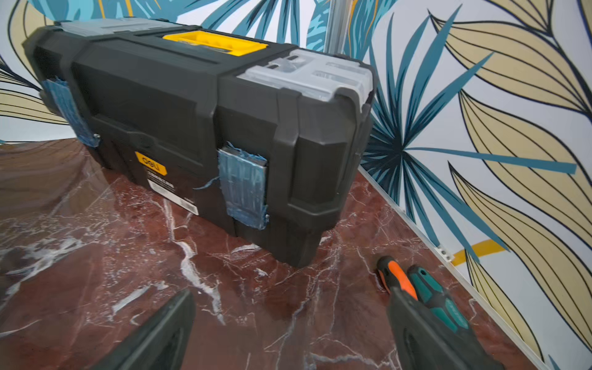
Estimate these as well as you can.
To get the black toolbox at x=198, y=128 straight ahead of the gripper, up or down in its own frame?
up
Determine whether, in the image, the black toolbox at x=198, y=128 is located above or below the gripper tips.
above
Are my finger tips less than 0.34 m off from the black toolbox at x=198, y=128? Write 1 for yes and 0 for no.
1
